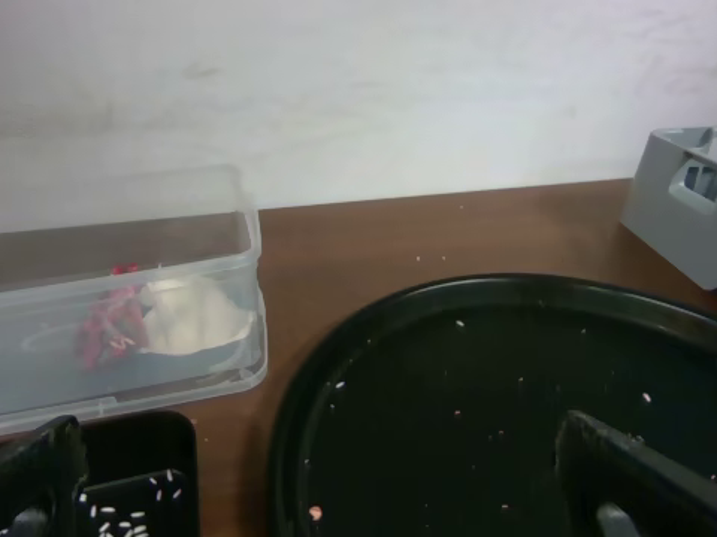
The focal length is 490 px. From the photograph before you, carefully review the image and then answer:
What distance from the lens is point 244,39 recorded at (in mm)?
525

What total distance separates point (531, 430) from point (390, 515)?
10.9 centimetres

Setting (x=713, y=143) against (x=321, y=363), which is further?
(x=713, y=143)

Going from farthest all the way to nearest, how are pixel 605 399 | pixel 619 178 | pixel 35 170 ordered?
pixel 619 178
pixel 35 170
pixel 605 399

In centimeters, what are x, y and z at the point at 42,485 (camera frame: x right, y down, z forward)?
(-5.4, 3.7, 7.8)

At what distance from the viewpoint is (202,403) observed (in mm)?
331

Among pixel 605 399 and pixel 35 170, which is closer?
pixel 605 399

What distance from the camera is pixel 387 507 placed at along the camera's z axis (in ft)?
0.86

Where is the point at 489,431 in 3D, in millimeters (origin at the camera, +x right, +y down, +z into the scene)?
(81, 103, 310)

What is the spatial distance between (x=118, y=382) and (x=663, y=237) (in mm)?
513

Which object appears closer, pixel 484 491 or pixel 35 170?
pixel 484 491

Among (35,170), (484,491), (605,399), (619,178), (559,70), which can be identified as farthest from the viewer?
(619,178)

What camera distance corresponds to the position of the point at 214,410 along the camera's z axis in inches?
12.81

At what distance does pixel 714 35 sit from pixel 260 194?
0.60 m

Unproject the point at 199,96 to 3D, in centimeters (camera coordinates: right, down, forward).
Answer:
(-18.3, -19.7, 54.2)

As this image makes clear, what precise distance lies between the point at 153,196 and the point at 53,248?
0.11 meters

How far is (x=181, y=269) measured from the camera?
28.2cm

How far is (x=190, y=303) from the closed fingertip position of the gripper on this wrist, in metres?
0.22

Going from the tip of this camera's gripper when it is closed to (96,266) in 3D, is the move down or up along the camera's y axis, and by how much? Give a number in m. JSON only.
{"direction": "up", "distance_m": 0.036}

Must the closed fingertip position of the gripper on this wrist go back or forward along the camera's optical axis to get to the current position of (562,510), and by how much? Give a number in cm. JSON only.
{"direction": "forward", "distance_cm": 16.9}

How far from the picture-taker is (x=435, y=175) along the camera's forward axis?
64.8 cm

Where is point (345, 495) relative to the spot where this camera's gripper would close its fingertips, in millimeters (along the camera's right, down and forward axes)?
(0, 93, 174)

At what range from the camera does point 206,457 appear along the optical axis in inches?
11.51

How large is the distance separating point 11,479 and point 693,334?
1.429ft

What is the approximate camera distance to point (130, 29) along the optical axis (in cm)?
49.3

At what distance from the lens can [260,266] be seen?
49.8 cm

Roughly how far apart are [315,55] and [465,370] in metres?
0.39
